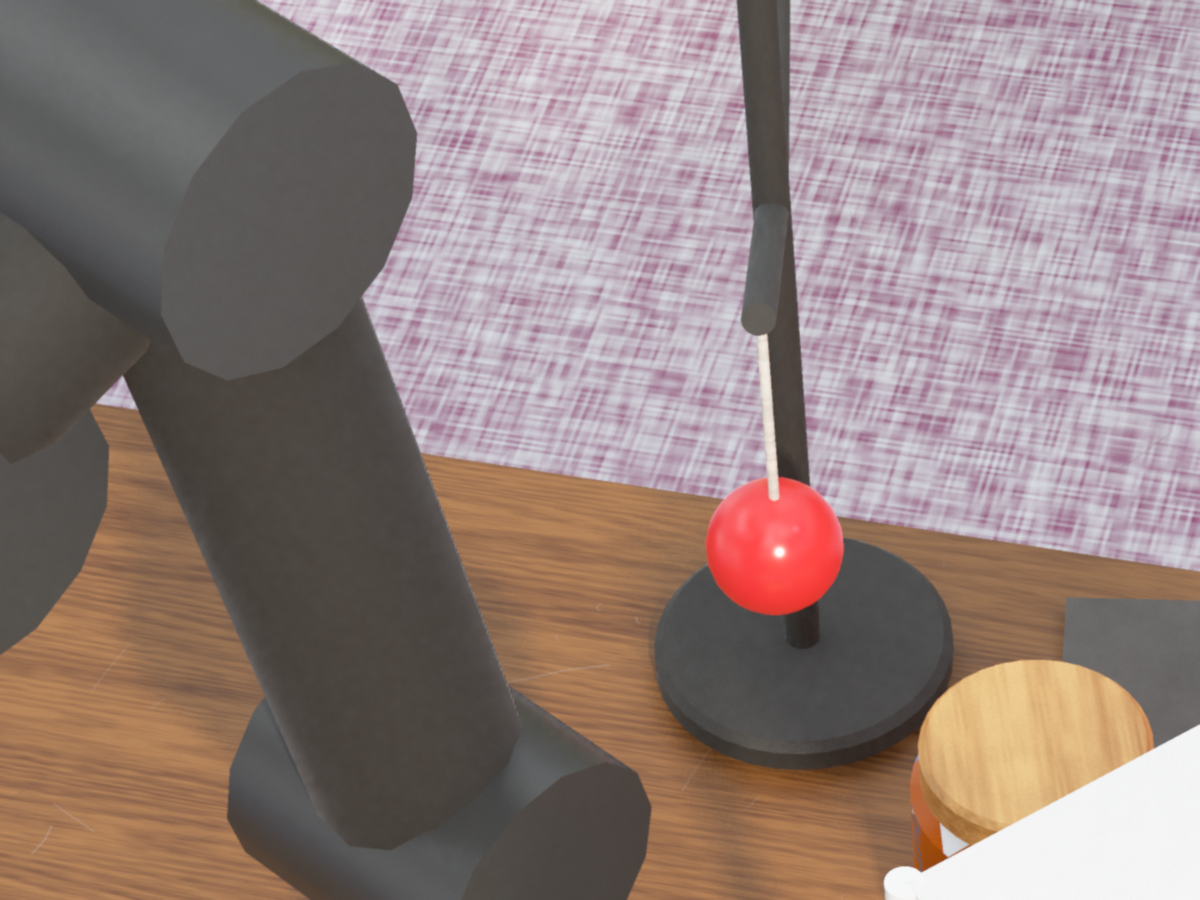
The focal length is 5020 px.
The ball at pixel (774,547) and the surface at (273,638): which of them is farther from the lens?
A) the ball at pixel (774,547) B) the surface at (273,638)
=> A
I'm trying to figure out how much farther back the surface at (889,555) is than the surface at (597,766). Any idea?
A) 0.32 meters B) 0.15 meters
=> A
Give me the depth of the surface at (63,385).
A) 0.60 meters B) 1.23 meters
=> B
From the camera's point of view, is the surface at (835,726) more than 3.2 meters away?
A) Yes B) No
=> B
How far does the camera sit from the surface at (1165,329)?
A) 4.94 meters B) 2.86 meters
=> B
